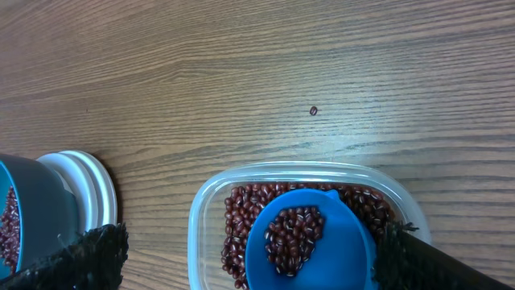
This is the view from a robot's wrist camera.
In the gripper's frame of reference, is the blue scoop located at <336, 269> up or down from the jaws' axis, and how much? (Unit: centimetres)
Down: 9.4 cm
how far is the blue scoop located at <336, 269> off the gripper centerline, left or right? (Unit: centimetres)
Right: 6.0 cm
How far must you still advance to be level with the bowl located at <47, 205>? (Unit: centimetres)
12.7 cm
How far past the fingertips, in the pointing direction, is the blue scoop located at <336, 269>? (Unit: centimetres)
6.6 cm
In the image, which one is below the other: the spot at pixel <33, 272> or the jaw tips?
The spot at pixel <33, 272>
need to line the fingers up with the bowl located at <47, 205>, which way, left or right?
Left
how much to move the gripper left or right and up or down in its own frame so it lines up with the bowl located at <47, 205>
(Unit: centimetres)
Left: 20.0 cm / down: 8.6 cm
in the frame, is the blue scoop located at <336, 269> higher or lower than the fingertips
Lower
